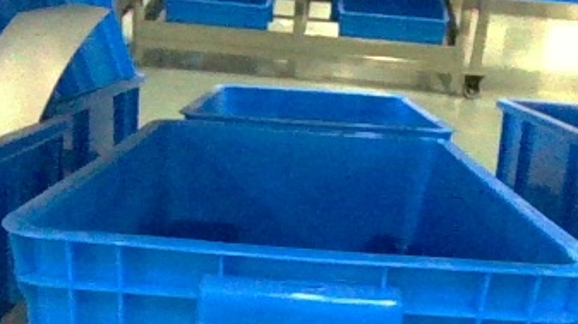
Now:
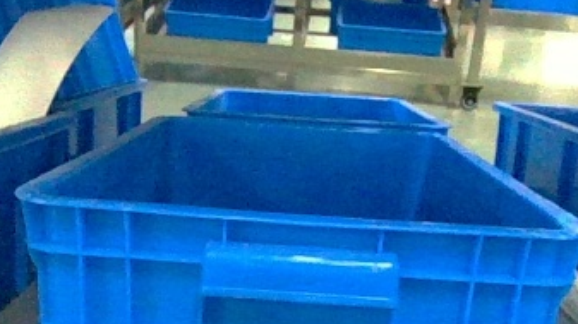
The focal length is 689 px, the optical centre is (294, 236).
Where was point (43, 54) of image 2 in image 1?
[37, 57]
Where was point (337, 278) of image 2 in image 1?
[338, 317]
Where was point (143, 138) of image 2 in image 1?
[138, 148]
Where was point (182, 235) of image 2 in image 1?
[177, 270]
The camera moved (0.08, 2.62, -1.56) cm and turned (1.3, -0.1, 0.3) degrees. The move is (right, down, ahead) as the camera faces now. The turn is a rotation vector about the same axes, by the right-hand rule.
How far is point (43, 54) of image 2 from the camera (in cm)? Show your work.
Same point in image 1: (37, 57)
Lens distortion: small
Without the rotation = (37, 57) rotated by (-1.3, 0.1, -0.3) degrees = (39, 75)
Disparity in y = 75 − 54 = 21 px
Pixels from centre = 75 − 236 = -161 px
Depth = (focal length × move down − pixels from centre × move ahead) ÷ disparity = (689 × 2.62 − (-161) × (-1.56)) ÷ 21 = (1805.18 − 251.16) ÷ 21 = 1554.02 ÷ 21 = 74.0 cm
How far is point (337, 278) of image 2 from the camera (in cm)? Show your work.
Same point in image 1: (338, 317)
Lens distortion: small
Without the rotation = (338, 317) rotated by (-1.3, 0.1, -0.3) degrees = (340, 333)
Disparity in y = 333 − 278 = 55 px
Pixels from centre = 333 − 236 = 97 px
Depth = (focal length × move down − pixels from centre × move ahead) ÷ disparity = (689 × 2.62 − 97 × (-1.56)) ÷ 55 = (1805.18 − (-151.32)) ÷ 55 = 1956.5 ÷ 55 = 35.6 cm
